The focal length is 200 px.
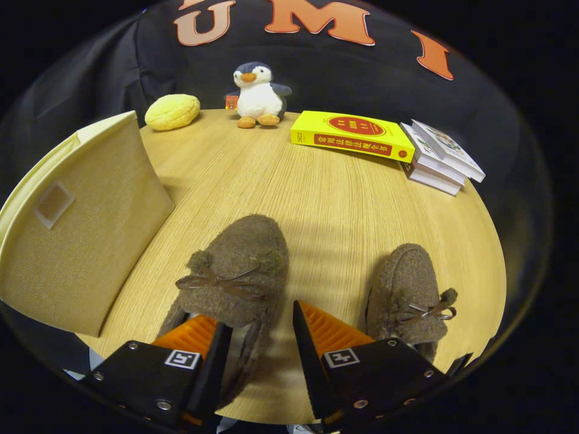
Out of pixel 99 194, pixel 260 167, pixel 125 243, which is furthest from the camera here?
pixel 260 167

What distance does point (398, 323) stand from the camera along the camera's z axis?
125mm

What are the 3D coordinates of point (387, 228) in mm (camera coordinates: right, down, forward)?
(145, 17, 266)

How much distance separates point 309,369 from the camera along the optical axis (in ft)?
0.22

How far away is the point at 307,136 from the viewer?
38.0 cm

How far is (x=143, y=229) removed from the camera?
0.20 meters

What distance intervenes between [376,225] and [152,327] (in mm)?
327

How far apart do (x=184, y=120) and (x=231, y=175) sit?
1.093ft

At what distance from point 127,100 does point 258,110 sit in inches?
32.95

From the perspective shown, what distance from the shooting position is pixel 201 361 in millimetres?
58

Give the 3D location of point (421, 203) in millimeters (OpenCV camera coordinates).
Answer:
(245, -31, 307)

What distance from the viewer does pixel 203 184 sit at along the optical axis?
1.018ft

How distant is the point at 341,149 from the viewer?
0.40 m

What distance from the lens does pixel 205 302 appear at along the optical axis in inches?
4.42

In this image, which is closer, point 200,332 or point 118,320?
point 200,332

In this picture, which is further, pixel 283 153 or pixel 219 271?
pixel 283 153

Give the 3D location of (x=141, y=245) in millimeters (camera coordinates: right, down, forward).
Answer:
(-189, 41, 201)

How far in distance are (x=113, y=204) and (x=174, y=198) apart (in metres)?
0.14

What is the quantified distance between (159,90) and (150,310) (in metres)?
1.13

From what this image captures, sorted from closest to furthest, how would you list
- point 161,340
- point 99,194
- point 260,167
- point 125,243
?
point 161,340 → point 99,194 → point 125,243 → point 260,167

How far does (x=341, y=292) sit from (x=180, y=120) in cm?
60.2

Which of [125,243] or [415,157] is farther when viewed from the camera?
[415,157]

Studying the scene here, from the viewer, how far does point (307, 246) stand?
0.791ft
